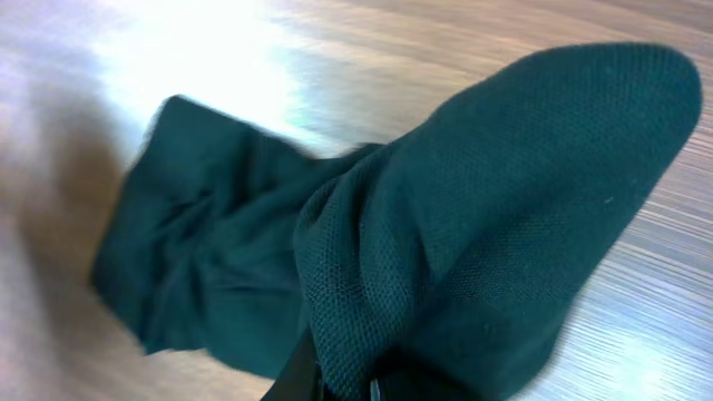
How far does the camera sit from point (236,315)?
9.1 inches
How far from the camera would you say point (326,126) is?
9.6 inches
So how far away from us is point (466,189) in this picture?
3.6 inches
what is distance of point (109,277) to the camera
10.3 inches
